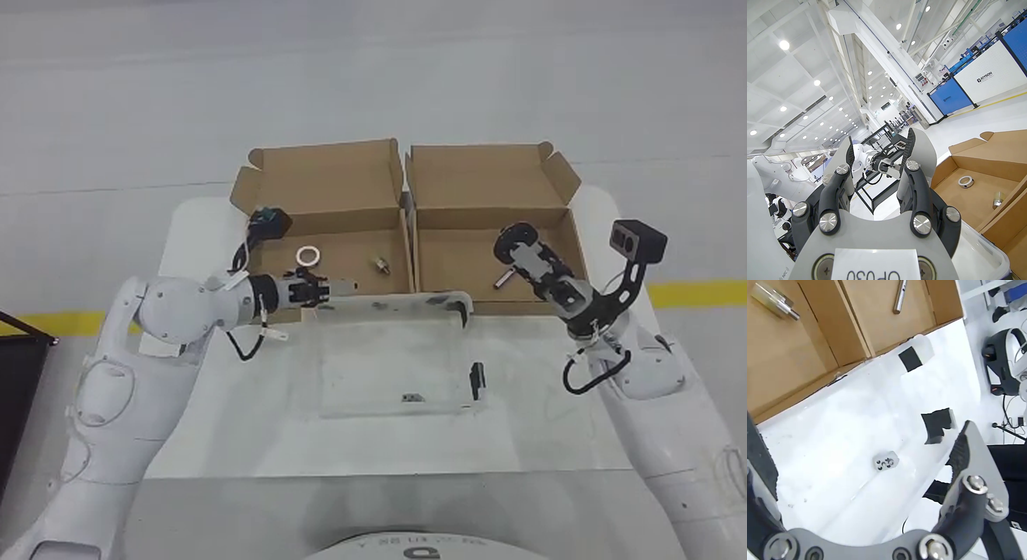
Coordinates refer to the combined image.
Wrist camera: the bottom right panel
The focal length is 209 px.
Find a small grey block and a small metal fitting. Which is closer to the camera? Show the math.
Small grey block: at (886, 461), depth ~ 35.1 cm
Small metal fitting: at (775, 300), depth ~ 24.6 cm
Depths: 24.6 < 35.1
Answer: small metal fitting
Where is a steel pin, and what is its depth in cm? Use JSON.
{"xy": [902, 282], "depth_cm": 40.6}
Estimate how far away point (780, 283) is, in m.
0.269
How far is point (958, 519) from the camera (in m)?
0.069
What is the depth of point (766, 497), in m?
0.081
